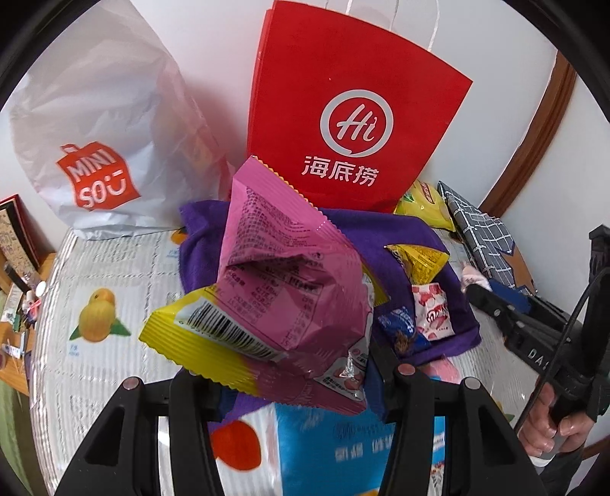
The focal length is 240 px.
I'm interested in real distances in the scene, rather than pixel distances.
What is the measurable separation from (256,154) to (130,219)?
6.60 inches

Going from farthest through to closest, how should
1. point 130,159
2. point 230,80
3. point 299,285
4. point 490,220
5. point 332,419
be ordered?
point 490,220 → point 230,80 → point 130,159 → point 332,419 → point 299,285

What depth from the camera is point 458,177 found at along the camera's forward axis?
1.503ft

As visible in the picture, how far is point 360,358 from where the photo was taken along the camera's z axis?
0.084 metres

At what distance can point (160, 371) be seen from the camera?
17.3 cm

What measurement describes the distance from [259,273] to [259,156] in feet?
0.699

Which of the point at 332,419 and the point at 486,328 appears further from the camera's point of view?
the point at 486,328

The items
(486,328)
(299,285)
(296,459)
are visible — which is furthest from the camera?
(486,328)

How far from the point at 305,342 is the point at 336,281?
0.021m

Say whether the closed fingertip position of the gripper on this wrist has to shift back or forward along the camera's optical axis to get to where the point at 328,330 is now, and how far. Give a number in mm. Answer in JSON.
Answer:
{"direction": "back", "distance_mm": 62}

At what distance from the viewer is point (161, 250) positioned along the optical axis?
0.245m

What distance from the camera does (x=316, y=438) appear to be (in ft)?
0.410

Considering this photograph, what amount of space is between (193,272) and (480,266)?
457 millimetres

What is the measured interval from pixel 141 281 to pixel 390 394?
26.0cm

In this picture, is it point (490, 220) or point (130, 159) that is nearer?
point (130, 159)

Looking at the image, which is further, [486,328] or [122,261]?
[486,328]

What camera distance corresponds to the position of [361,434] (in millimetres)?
131

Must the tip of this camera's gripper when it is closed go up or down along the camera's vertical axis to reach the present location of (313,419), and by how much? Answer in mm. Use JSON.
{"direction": "down", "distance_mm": 69}

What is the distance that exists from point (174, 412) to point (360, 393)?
0.073 meters

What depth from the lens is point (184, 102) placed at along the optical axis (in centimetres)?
17.4

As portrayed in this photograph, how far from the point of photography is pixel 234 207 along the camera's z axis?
0.075 metres

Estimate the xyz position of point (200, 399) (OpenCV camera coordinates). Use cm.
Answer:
(-3.4, 4.5, 6.4)

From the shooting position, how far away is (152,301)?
20.9cm

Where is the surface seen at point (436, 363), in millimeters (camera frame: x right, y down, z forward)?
(152, 111, 217)

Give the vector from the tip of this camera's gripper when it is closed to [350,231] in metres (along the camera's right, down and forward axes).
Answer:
(0.069, -0.082, 0.192)

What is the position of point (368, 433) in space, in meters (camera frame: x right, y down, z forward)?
(0.048, 0.121, 0.131)

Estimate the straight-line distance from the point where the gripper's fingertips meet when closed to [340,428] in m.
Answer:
0.082
